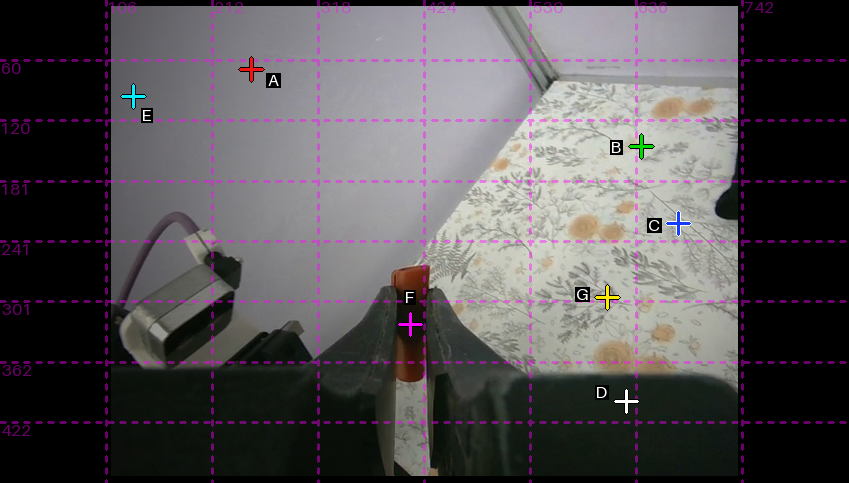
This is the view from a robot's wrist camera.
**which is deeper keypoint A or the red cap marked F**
keypoint A

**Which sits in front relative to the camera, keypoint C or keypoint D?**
keypoint D

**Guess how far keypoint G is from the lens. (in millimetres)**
491

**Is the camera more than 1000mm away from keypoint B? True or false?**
false

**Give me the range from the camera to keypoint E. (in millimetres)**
515

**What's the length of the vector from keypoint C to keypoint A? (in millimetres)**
571

